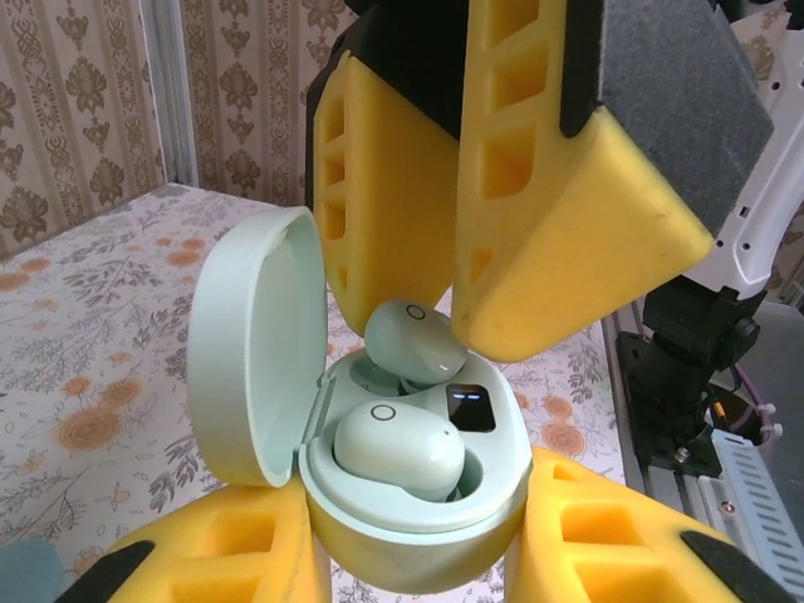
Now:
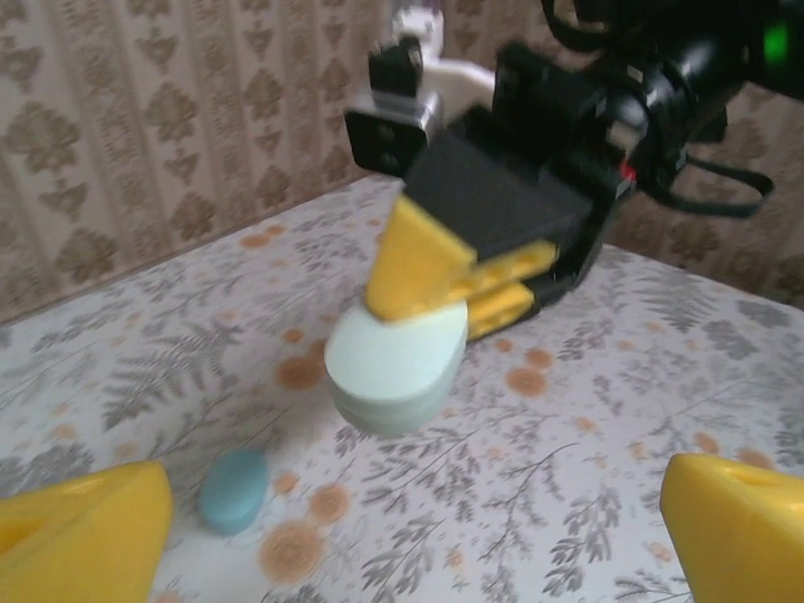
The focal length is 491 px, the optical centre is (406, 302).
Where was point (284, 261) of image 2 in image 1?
[53, 300]
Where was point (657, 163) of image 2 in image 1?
moved
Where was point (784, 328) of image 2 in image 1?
hidden
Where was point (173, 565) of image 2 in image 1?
out of view
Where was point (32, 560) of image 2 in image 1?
out of view
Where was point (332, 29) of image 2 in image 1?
[70, 24]
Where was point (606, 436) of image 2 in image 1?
hidden
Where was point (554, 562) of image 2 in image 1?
hidden
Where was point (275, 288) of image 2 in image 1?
[44, 334]
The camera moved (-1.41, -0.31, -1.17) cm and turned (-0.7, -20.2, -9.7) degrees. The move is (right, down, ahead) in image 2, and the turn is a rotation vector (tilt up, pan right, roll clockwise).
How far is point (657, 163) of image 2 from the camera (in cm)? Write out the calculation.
Same point in image 1: it moved, so can't triangulate
Estimated depth ≈ 19.8 cm
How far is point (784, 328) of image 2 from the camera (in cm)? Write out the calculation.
Same point in image 1: hidden, so can't triangulate
Estimated depth ≈ 57.4 cm
